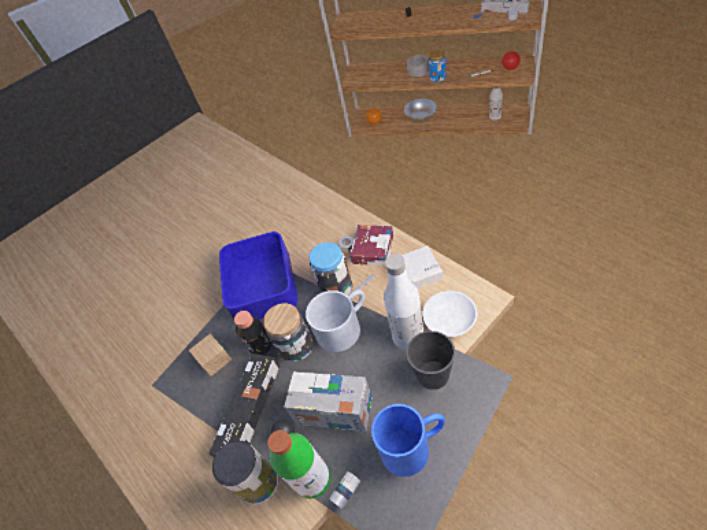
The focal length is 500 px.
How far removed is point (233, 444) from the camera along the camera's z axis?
29.73 inches

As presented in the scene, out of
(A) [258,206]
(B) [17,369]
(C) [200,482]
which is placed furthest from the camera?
(B) [17,369]

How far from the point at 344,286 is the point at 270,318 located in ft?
0.56

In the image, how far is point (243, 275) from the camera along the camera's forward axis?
1116 mm

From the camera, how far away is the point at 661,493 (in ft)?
4.39

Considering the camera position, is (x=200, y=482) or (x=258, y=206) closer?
(x=200, y=482)

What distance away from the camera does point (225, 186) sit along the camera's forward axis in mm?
1319

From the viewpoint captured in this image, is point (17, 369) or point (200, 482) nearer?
point (200, 482)

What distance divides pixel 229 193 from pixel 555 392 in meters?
1.15

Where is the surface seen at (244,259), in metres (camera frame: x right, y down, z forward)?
(-0.245, -0.012, 1.146)

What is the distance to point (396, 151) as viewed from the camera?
2.41 meters

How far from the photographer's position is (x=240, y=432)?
33.69 inches

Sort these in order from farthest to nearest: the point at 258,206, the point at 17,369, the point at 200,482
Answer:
1. the point at 17,369
2. the point at 258,206
3. the point at 200,482

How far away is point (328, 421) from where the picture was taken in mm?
843

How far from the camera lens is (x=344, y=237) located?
3.659ft

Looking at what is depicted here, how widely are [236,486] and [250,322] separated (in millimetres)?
291

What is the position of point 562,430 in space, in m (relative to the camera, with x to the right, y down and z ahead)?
(0.632, 0.502, 1.488)

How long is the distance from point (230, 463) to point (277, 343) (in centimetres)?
23.0

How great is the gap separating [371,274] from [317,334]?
0.19 meters

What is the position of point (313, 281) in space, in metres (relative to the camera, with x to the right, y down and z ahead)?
(-0.086, 0.035, 1.077)

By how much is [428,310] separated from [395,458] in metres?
0.32

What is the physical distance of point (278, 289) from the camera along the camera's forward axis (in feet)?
3.53
